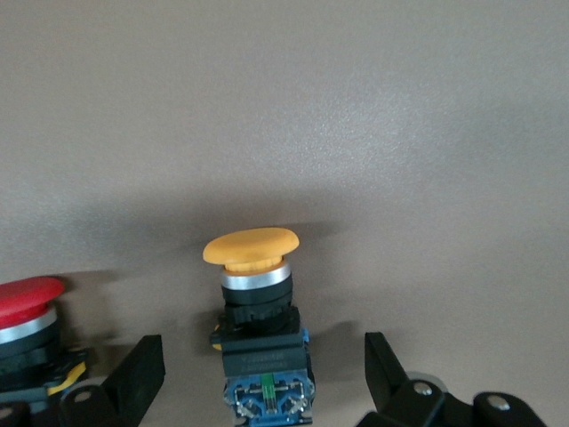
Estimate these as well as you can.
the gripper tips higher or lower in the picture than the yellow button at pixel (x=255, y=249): lower
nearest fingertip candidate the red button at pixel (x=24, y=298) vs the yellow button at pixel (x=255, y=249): the yellow button
